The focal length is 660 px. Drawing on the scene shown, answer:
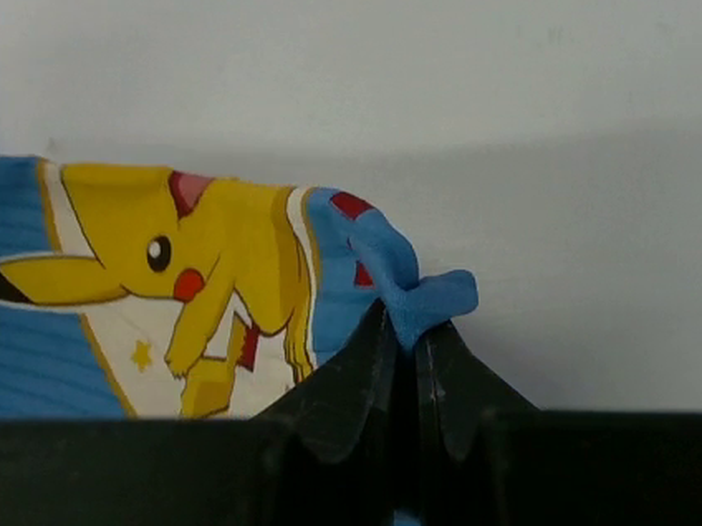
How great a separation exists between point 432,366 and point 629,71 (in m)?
0.362

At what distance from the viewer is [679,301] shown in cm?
35.8

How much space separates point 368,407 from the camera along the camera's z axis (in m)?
0.085

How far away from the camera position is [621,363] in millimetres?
362

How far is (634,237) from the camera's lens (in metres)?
0.372

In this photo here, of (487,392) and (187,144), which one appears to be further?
(187,144)

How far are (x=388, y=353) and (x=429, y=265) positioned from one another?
0.981 ft

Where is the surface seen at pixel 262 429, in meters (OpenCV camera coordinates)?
(-0.005, 0.010, 0.042)

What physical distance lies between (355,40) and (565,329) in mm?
247

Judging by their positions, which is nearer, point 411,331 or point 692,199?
point 411,331

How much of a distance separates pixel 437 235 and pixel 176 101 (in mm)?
230

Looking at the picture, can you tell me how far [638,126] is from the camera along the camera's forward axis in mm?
384

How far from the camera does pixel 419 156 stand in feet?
1.386

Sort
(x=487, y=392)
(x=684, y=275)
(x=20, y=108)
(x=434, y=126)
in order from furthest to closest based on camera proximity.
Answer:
(x=20, y=108), (x=434, y=126), (x=684, y=275), (x=487, y=392)

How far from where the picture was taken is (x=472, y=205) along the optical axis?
405mm

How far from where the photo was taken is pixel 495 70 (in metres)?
0.420

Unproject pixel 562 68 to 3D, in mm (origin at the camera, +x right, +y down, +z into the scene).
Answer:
(137, -126, 407)

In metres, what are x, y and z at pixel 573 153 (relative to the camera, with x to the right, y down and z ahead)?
(0.139, -0.069, 0.394)

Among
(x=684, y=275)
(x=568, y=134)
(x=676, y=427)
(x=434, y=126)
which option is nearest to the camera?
(x=676, y=427)

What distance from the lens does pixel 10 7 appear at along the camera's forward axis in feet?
1.871

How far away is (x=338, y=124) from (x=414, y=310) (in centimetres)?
34.0

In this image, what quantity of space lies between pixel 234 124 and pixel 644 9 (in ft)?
0.959

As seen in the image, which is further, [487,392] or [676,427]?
[487,392]
